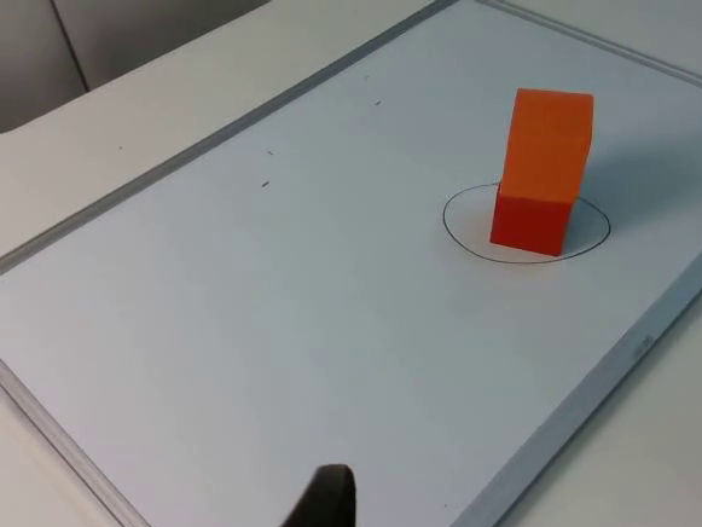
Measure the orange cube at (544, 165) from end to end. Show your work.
True size ≈ 10.9 cm
Edges: (527, 249), (559, 92)
Apparent size = √((559 − 527)² + (249 − 92)²) = 160 px
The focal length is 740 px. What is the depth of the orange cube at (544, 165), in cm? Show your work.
Depth = focal length × true size ÷ apparent size = 740 × 10.9 ÷ 160 = 50.4 cm
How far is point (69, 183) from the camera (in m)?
0.623
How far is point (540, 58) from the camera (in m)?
0.704
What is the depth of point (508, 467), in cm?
42.4
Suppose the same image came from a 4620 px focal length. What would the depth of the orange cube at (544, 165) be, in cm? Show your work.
Depth = focal length × true size ÷ apparent size = 4620 × 10.9 ÷ 160 = 314.7 cm
